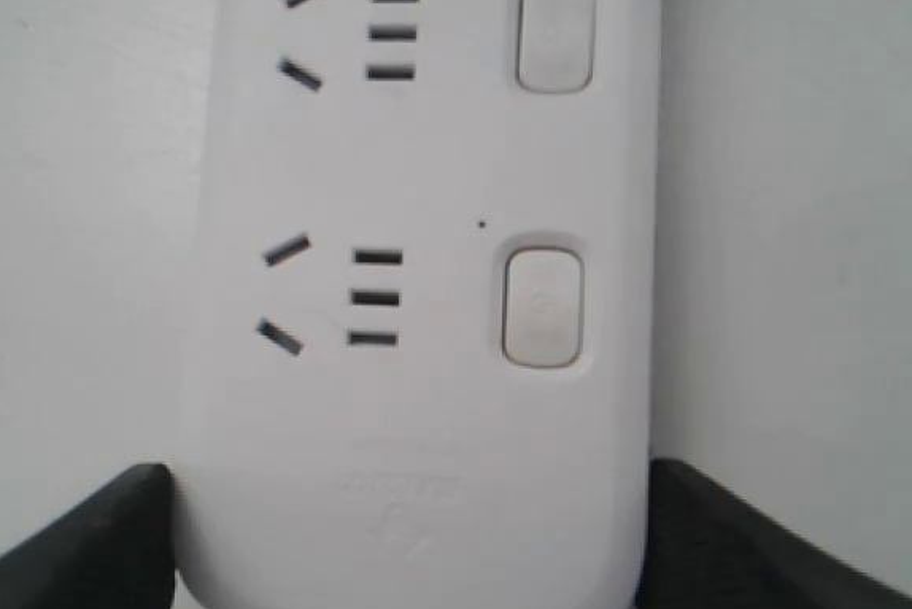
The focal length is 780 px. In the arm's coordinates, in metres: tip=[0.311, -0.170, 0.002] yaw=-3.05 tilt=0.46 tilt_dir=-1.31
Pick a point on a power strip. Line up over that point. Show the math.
Power strip: at (412, 460)
Where the gripper would land: (411, 550)
Offset right in the image ≈ 0.000 m
Offset up in the image ≈ 0.015 m
Image right, in the arm's axes = (cos(yaw), sin(yaw)) = (cos(-3.05), sin(-3.05)) = (-0.996, -0.091)
Image up, in the arm's axes = (-sin(yaw), cos(yaw)) = (0.091, -0.996)
Move = offset right · image right + offset up · image up = 0.000 · (-0.996, -0.091) + 0.015 · (0.091, -0.996) = (0.001, -0.015) m
Target = tip + move = (0.311, -0.170) + (0.001, -0.015) = (0.312, -0.185) m
Length of the move = √(0.001² + (-0.015)²) = 0.015 m
Lined up before moving (within 0.02 m)? 0.015 < 0.02, so yes
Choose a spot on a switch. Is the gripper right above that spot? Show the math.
Switch: at (556, 23)
Where the gripper would land: (411, 550)
Offset right in the image ≈ 0.021 m
Offset up in the image ≈ 0.080 m
Image right, in the arm's axes = (cos(yaw), sin(yaw)) = (cos(-3.05), sin(-3.05)) = (-0.996, -0.091)
Image up, in the arm's axes = (-sin(yaw), cos(yaw)) = (0.091, -0.996)
Move = offset right · image right + offset up · image up = 0.021 · (-0.996, -0.091) + 0.080 · (0.091, -0.996) = (-0.014, -0.082) m
Target = tip + move = (0.311, -0.170) + (-0.014, -0.082) = (0.297, -0.252) m
Length of the move = √((-0.014)² + (-0.082)²) = 0.083 m
Lined up (within 0.02 m)? 0.083 ≥ 0.02, so no
